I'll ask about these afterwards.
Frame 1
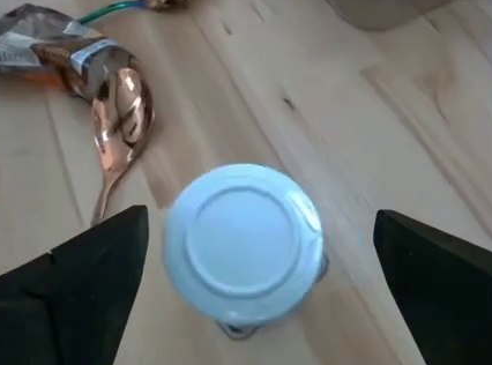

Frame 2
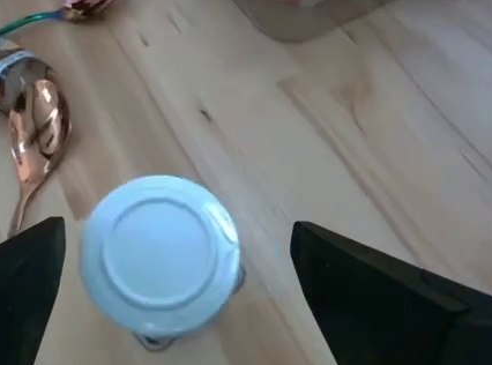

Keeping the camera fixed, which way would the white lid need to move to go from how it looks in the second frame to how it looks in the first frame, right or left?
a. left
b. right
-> b
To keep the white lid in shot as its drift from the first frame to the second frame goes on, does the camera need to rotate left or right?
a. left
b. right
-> a
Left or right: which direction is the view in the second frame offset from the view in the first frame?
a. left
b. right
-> b
